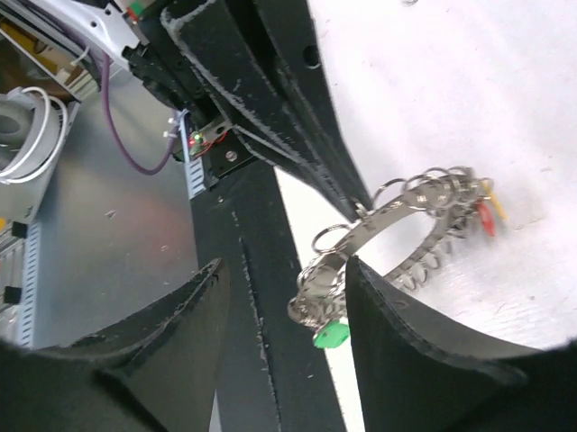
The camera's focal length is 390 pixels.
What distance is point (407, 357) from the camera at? About 7.0 centimeters
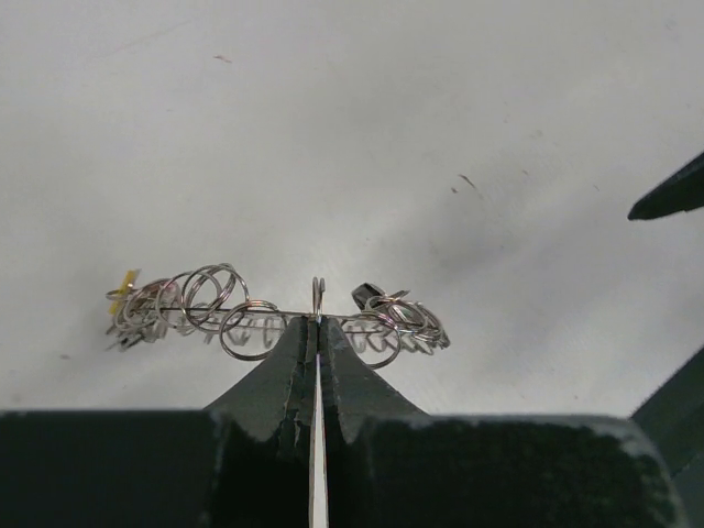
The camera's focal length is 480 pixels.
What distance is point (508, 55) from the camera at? About 43.3 centimeters
